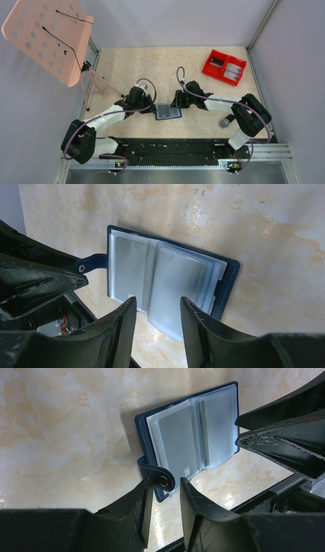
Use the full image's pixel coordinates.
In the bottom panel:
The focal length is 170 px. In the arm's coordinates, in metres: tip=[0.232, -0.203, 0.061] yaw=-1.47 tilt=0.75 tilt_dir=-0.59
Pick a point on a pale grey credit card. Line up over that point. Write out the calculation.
Pale grey credit card: at (174, 441)
Spot straight below the gripper: (165, 481)
Offset right in the picture ≈ 0.030 m
Offset up in the picture ≈ 0.029 m
Picture right, in the arm's axes = (cos(yaw), sin(yaw)) = (cos(-1.47), sin(-1.47)) = (0.101, -0.995)
Picture up, in the arm's axes = (-sin(yaw), cos(yaw)) = (0.995, 0.101)
Move = offset right × picture right + offset up × picture up = 0.030 × (0.101, -0.995) + 0.029 × (0.995, 0.101) = (0.032, -0.027) m
Goal = tip + move = (0.232, -0.203) + (0.032, -0.027) = (0.264, -0.230) m
Length of the move = √(0.032² + (-0.027)²) = 0.042 m
Lined up already (within 0.02 m)? 0.042 ≥ 0.02, so no
